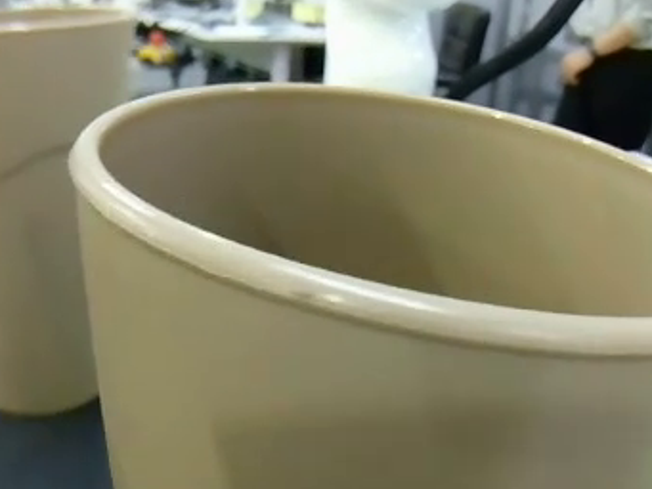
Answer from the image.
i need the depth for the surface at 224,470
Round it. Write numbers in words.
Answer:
Six centimetres.
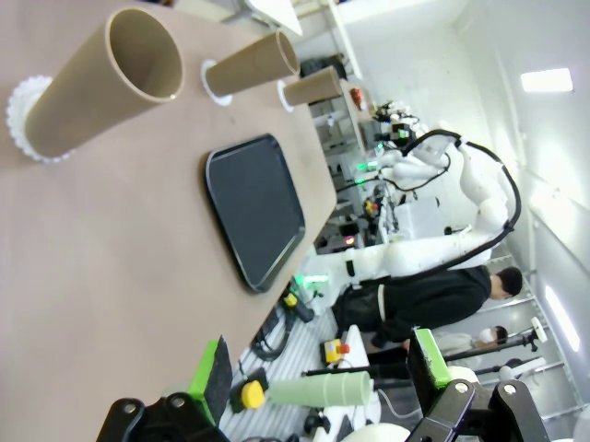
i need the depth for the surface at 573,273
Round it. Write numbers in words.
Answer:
Two hundred sixty-three centimetres.
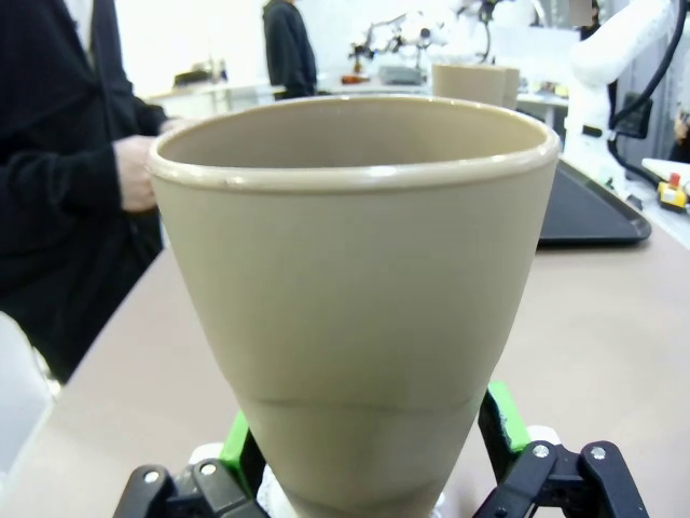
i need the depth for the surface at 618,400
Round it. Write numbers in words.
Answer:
Nineteen centimetres.
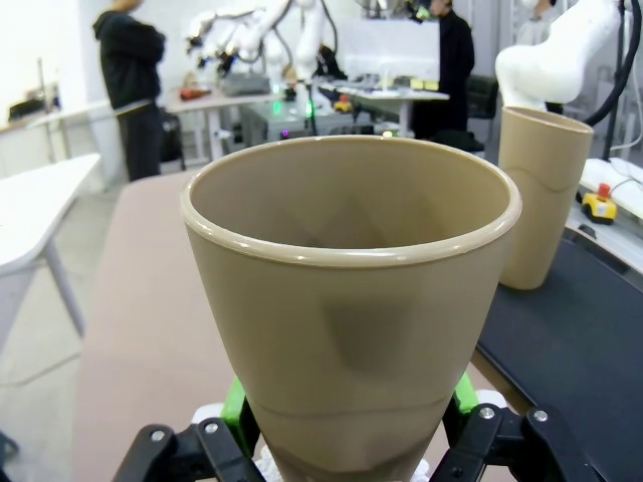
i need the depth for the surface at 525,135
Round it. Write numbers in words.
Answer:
Twenty-five centimetres.
